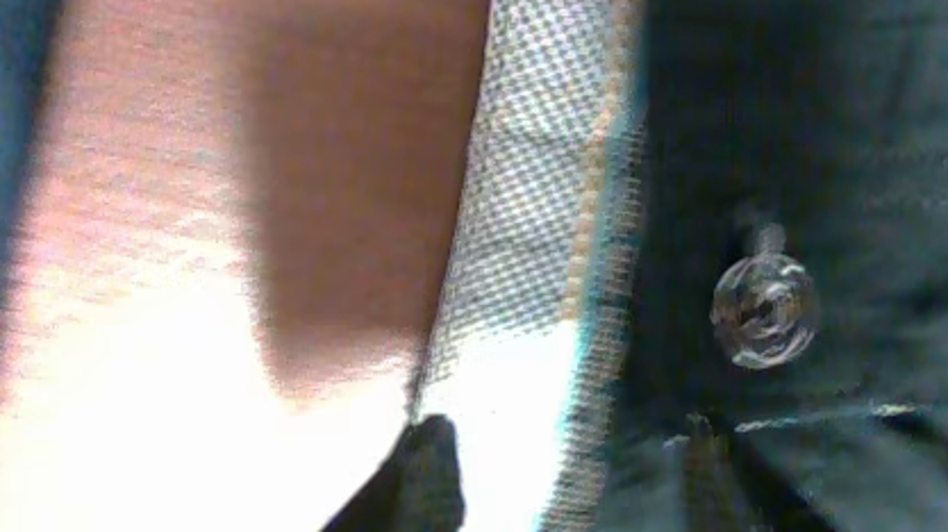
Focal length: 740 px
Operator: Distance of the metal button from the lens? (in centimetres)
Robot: That's 12.1 centimeters.
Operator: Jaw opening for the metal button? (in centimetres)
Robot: roughly 1.8 centimeters
